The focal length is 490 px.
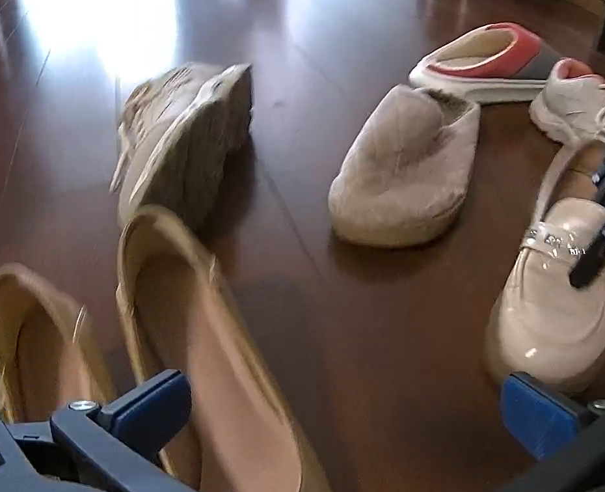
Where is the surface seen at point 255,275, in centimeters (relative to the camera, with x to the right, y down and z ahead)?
(-3.6, 2.2, 37.1)

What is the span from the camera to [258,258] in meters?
0.384

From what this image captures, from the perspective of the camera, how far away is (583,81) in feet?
1.509

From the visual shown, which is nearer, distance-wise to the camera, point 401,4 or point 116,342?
point 116,342

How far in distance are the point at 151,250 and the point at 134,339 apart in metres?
0.052

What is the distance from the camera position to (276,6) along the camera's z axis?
890mm

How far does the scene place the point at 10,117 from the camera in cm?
58.8

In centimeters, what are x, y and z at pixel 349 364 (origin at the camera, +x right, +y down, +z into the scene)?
(3.0, 7.7, 31.3)

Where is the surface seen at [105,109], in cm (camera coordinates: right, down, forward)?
(-25.8, -17.7, 58.2)

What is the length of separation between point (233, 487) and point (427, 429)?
4.89 inches

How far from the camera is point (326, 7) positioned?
89.4 centimetres

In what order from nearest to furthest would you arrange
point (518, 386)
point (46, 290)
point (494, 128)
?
point (518, 386)
point (46, 290)
point (494, 128)

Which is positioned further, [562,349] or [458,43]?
[458,43]

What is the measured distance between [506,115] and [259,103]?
311mm

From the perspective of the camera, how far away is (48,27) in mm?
897

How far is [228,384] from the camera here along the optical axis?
0.818ft

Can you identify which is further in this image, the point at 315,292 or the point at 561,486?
the point at 315,292

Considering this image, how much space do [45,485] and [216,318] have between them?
196mm

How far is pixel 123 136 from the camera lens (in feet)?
1.336

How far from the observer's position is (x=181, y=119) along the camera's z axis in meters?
0.355

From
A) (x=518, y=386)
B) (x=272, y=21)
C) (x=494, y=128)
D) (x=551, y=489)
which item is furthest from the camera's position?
(x=272, y=21)

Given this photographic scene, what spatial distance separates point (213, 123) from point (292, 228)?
10.9 centimetres

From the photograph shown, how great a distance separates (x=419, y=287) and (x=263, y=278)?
118mm
